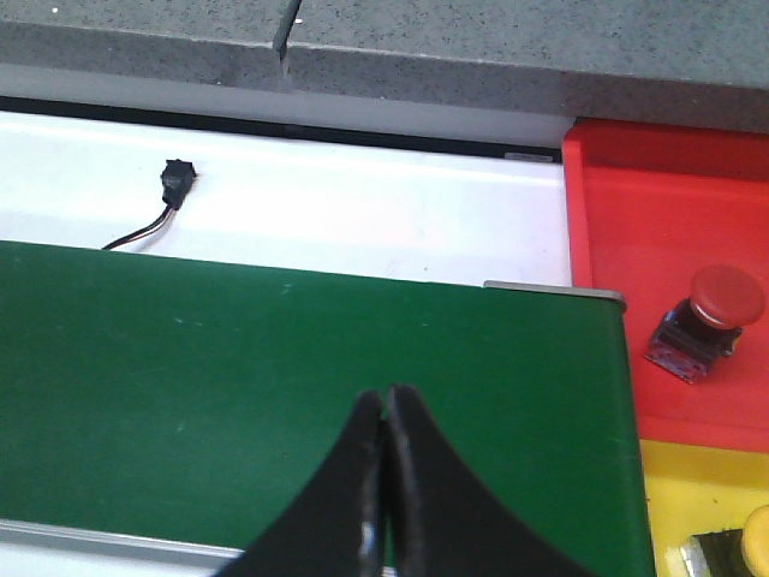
What lateral offset separates the red tray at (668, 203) from the gripper's fingertips? In inches, please.

right by 8.5 in

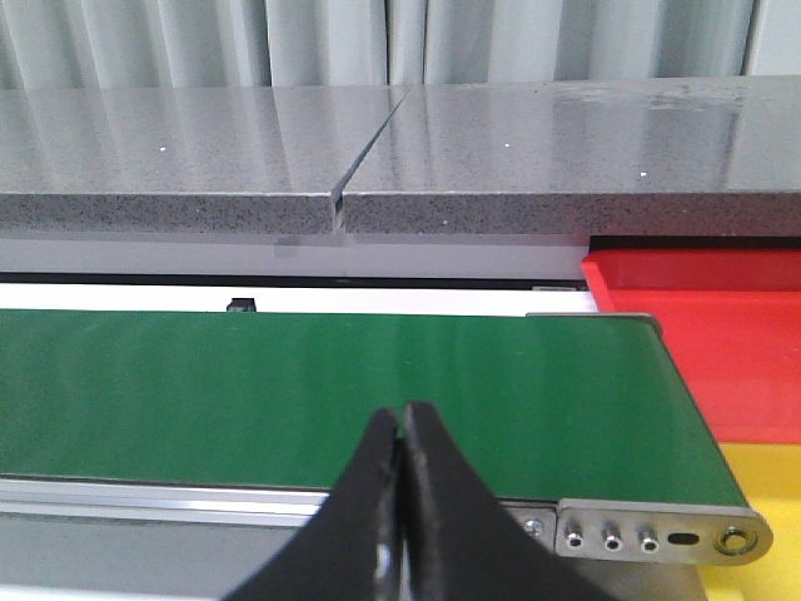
What lateral offset separates the yellow tray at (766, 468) from the gripper's fingertips? In inches, please.

right by 7.6 in

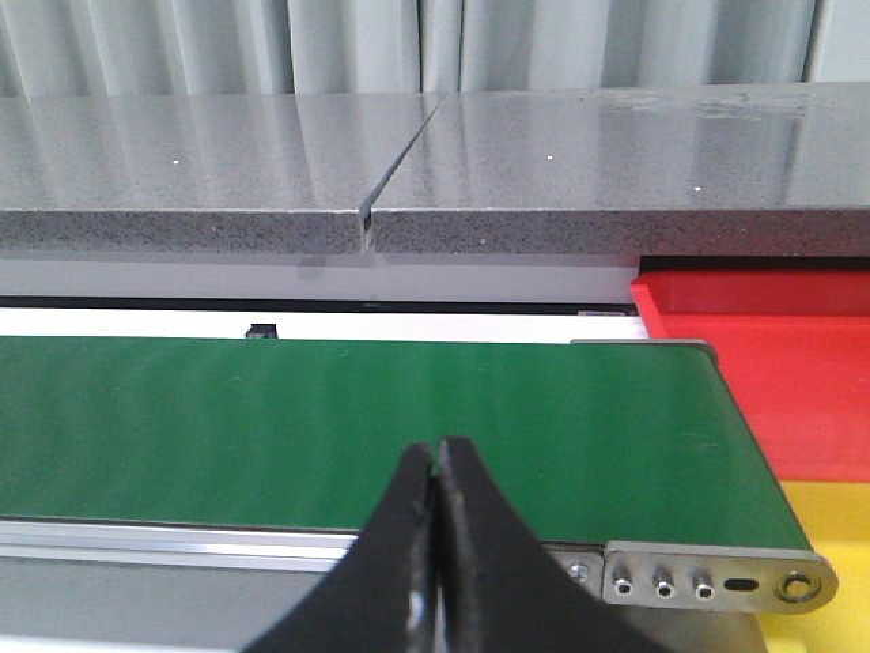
What lateral offset separates the yellow tray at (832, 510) from the gripper's fingertips? In inches, please.

right by 7.6 in

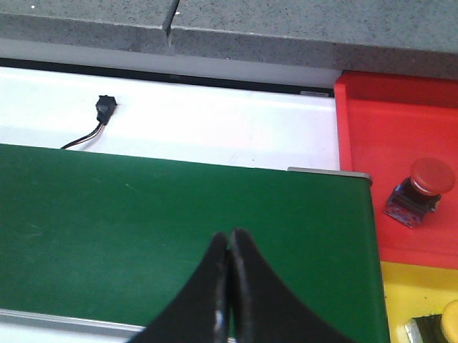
What lateral offset separates the red button from the gripper's fingertips? In inches, please.

right by 7.2 in

